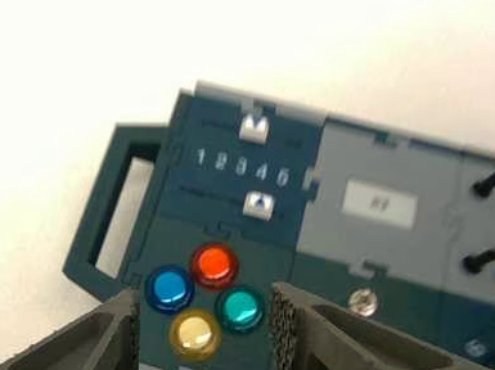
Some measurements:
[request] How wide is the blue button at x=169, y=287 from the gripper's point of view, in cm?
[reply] Approximately 3.1 cm.
